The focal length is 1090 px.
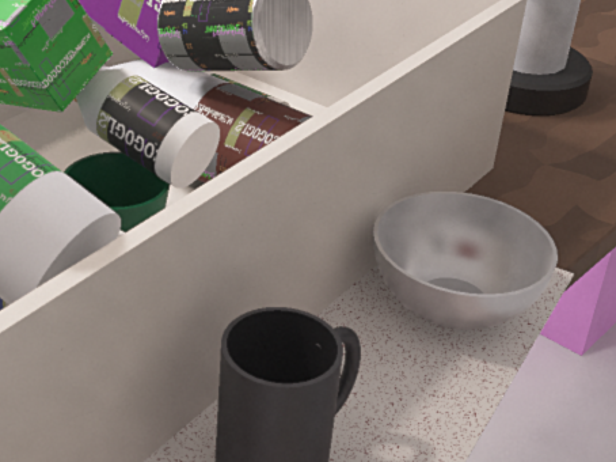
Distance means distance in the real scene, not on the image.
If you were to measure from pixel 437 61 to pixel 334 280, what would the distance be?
181 mm

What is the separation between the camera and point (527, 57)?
110.4 cm

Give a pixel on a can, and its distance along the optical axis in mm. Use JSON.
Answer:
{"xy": [236, 25], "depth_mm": 825}

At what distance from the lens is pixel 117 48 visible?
3.636ft

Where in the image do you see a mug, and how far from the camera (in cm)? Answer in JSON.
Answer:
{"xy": [280, 419], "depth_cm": 60.6}

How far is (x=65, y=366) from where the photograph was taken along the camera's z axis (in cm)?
57.0

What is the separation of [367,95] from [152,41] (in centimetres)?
25.7

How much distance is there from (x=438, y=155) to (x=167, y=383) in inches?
13.24

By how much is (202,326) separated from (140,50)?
0.346 m

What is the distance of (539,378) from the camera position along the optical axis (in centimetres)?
221.7

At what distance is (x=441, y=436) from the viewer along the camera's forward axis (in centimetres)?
72.4

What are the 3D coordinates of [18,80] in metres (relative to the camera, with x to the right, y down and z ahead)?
(-0.209, -0.108, 0.771)

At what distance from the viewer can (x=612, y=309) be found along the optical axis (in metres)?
2.316

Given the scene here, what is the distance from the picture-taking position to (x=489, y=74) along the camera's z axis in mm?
919

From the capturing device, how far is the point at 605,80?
47.01 inches

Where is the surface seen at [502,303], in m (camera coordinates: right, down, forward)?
(0.134, 0.050, 0.764)
